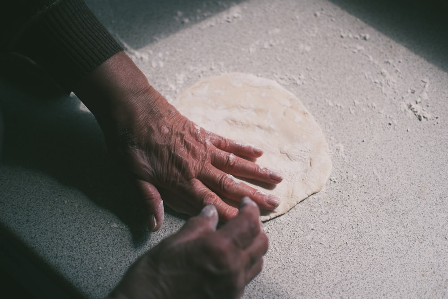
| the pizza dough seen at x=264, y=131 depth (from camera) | 0.445 m. |
